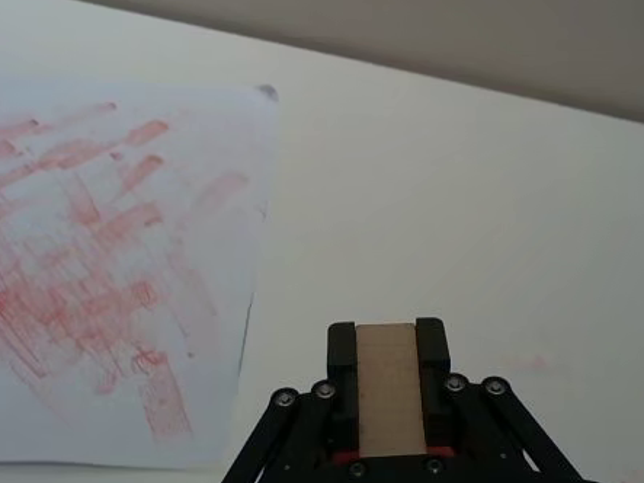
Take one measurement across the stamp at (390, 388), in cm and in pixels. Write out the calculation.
Real size ≈ 1.6 cm
Opposite edges: (359, 390), (420, 388)
Size in the image = √((420 - 359)² + (390 - 388)²) = 61 px
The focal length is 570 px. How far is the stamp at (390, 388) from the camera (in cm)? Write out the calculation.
Depth = focal length × real size / size in the image = 570 × 1.6 / 61 = 15.0 cm
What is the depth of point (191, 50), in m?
0.335
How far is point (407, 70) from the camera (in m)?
0.369
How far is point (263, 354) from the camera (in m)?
0.220
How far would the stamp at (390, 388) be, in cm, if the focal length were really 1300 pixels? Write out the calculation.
Depth = focal length × real size / size in the image = 1300 × 1.6 / 61 = 34.1 cm
